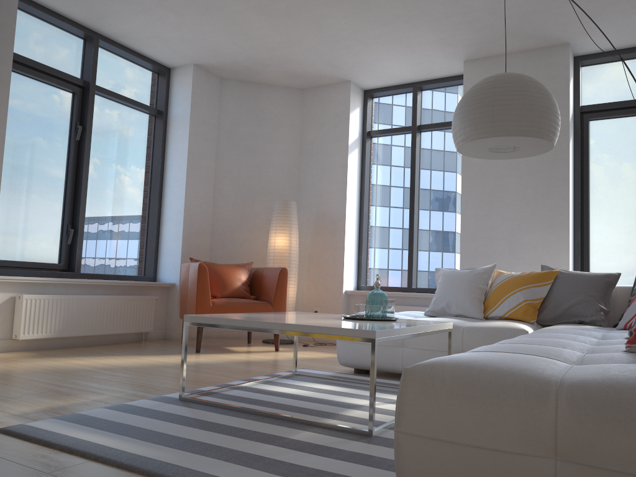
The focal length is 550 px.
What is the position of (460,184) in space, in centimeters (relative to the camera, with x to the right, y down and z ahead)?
(156, -60, 604)

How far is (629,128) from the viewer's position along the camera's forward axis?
5257 mm

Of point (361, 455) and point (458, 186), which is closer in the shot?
point (361, 455)

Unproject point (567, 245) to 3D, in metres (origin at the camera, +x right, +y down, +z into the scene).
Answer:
(2.27, 0.06, 5.00)

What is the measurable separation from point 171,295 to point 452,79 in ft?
12.7

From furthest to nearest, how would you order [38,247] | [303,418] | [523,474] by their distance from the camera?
[38,247], [303,418], [523,474]

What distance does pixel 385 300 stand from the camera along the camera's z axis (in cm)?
313

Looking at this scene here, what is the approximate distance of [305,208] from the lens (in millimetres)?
6477

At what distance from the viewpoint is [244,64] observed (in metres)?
5.99

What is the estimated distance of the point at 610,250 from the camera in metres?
5.24

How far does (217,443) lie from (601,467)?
1347 mm

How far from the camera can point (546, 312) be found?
3936 millimetres

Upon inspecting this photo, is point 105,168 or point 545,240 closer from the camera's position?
point 545,240

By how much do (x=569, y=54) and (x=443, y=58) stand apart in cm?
117

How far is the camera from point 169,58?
5.91 m

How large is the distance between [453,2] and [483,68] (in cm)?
118

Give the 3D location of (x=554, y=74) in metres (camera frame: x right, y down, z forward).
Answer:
(2.23, -1.55, 5.21)

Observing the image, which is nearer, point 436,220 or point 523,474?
point 523,474

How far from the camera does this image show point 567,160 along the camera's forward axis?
507 centimetres

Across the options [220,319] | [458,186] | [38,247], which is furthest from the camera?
[458,186]

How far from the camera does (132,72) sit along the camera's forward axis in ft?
19.3

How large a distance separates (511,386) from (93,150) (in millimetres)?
5055

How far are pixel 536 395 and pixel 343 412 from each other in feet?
4.89
